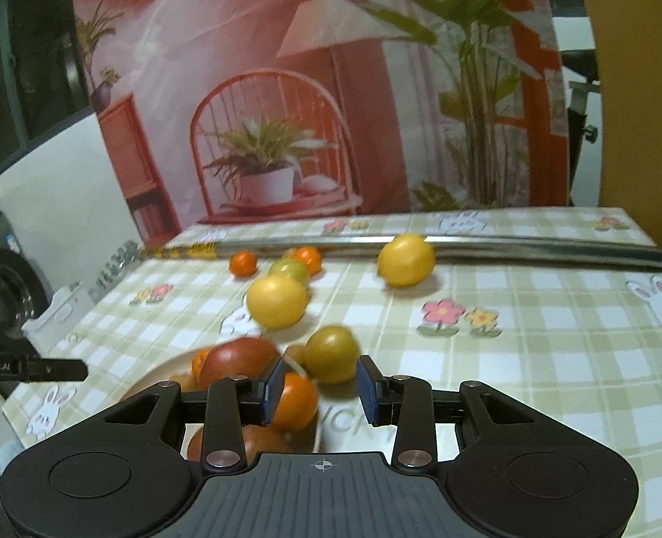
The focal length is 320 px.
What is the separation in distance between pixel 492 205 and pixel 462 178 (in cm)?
9.5

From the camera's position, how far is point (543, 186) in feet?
2.000

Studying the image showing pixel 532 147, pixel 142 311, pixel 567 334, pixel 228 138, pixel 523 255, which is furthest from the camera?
pixel 228 138

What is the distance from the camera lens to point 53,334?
0.878 meters

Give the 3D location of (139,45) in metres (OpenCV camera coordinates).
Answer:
(-0.511, -0.624, 0.623)

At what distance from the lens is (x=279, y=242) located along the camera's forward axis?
47.0cm

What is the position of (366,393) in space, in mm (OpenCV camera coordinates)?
(12, 43, 107)

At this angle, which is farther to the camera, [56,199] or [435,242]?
[56,199]

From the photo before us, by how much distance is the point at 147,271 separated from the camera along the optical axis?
564 millimetres

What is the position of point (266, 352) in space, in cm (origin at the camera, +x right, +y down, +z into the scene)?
(-4.8, 6.2, 23.4)

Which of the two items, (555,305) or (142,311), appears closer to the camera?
(555,305)

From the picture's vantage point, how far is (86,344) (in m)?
0.382

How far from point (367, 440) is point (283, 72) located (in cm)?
71.2

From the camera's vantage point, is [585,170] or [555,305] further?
[585,170]

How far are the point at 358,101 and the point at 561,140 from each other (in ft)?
1.515

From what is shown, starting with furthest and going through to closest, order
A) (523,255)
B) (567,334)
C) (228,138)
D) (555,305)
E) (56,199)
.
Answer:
(56,199) > (228,138) > (523,255) > (555,305) > (567,334)

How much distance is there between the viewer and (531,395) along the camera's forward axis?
20.0cm

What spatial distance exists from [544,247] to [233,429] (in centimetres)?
37.8

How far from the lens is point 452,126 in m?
0.616

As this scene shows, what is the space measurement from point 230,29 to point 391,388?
0.809 m

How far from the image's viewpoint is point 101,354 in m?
0.356

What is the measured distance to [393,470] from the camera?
0.054 meters

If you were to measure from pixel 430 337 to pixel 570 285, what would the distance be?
17.8 cm
